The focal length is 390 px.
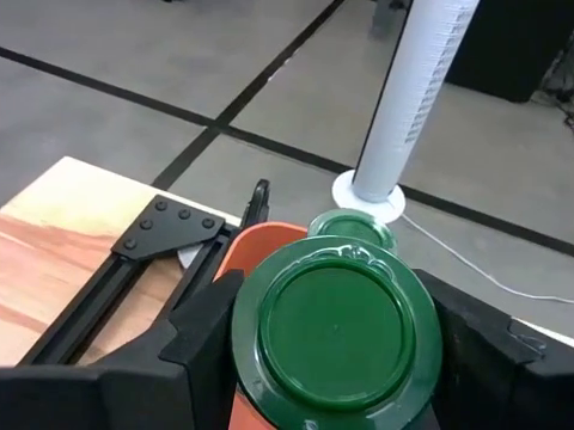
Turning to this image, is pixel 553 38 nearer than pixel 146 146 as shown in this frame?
No

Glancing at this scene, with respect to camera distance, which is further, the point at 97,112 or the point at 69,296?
the point at 97,112

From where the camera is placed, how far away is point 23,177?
1468 millimetres

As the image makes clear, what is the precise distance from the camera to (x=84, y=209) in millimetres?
321

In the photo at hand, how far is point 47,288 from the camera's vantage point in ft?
0.898

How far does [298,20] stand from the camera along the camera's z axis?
263.8cm

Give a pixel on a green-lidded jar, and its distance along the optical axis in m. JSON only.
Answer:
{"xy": [330, 329], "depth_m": 0.080}

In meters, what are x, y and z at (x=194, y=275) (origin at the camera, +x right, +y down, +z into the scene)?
(-0.065, 0.043, 0.274)

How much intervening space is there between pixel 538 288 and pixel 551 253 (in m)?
0.207

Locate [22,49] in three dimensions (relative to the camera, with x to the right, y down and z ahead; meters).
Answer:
(-1.397, -0.874, 2.049)

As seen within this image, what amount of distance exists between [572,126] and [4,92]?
2.927 m

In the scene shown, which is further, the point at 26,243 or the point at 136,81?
the point at 136,81

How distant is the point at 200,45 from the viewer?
227.0 centimetres

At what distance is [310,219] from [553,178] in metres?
1.239

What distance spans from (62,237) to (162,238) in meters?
0.084

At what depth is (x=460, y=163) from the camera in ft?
5.942

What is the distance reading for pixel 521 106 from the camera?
2216 millimetres

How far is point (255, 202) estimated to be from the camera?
0.299 m
